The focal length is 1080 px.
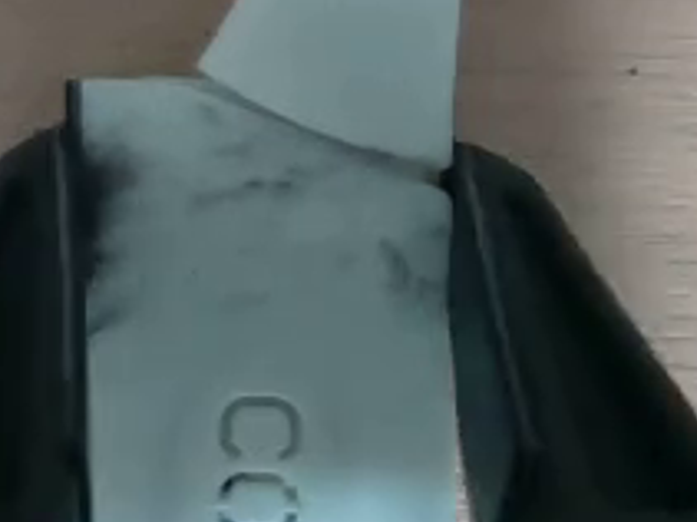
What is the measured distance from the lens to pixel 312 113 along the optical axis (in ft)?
0.41

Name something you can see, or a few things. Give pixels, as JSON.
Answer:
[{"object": "blade", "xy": [272, 242]}]

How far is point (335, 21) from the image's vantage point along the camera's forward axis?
12.6 centimetres

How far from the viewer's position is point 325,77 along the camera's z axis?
12.6cm

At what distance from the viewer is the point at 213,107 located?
12.2 cm

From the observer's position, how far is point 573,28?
0.15m

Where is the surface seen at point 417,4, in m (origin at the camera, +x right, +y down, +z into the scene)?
(0.008, -0.030, 0.128)

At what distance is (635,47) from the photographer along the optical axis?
5.99 inches

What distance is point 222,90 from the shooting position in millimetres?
123

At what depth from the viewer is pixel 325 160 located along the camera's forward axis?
0.406ft
